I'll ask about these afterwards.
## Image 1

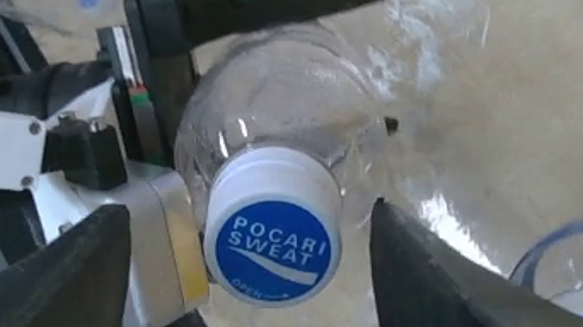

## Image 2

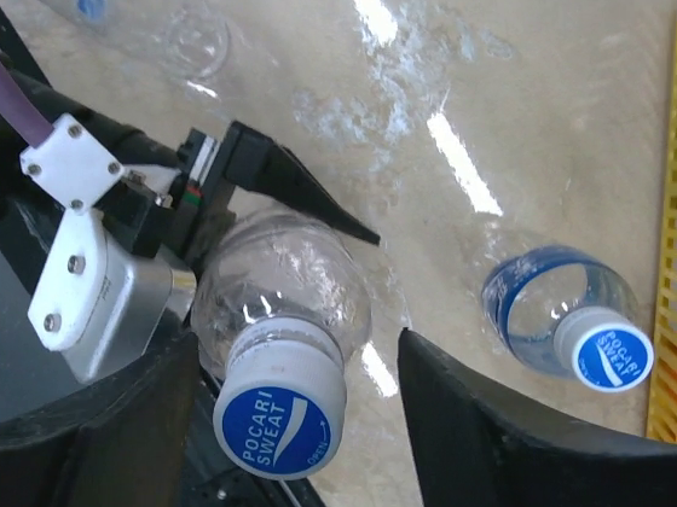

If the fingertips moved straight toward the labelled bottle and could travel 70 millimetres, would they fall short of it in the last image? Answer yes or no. yes
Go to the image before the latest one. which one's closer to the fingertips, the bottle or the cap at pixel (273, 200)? the cap
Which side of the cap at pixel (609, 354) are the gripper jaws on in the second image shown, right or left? left
